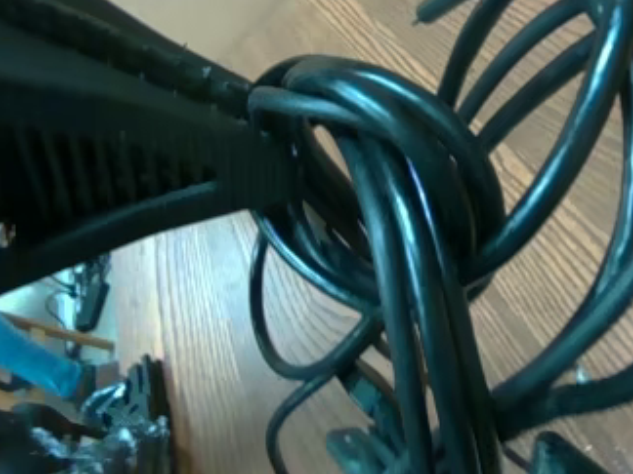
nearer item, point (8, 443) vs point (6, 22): Point (6, 22)
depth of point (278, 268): 0.568 m
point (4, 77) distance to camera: 0.113 m
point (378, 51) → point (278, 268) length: 0.244 m
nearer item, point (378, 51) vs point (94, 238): Point (94, 238)
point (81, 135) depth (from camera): 0.122 m
